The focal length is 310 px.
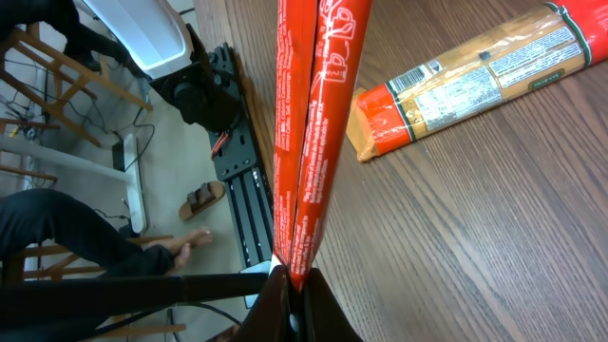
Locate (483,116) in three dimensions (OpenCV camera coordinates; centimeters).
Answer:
(20.7, -6.1, 34.8)

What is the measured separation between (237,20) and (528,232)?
0.56 m

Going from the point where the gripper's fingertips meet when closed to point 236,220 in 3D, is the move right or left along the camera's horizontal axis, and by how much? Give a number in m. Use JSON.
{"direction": "left", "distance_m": 0.091}

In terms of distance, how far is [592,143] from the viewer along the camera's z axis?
0.30 metres

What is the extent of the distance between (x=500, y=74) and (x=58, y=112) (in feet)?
7.54

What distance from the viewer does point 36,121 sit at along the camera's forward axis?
249.0 centimetres

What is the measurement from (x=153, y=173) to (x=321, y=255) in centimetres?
165.3

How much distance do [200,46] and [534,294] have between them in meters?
0.43

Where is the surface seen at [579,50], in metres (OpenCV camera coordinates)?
(0.282, -0.121, 0.311)

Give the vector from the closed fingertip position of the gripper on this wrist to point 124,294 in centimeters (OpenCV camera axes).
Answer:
(-12.3, 5.3, 11.9)

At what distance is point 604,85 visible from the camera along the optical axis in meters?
0.31

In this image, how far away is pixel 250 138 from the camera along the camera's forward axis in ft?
1.49

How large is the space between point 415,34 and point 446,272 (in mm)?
304

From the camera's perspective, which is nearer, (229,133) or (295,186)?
(295,186)

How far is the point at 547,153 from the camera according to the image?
31.2cm

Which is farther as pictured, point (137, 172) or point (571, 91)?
point (137, 172)

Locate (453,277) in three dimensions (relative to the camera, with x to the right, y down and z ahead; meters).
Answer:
(0.157, 0.111, 0.316)

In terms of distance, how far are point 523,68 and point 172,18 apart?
14.55 inches

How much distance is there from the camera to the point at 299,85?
0.229 ft

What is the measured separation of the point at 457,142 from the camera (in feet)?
1.16

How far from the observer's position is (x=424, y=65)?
37.6 centimetres

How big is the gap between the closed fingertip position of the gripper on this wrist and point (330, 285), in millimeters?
294

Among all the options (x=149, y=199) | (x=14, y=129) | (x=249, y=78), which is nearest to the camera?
(x=249, y=78)

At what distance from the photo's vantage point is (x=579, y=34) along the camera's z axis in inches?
12.29

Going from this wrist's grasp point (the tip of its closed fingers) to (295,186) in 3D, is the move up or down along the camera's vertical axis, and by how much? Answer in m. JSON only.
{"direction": "up", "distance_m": 0.031}

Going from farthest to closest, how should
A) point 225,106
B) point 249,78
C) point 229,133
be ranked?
point 249,78 → point 229,133 → point 225,106

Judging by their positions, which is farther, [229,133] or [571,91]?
[229,133]
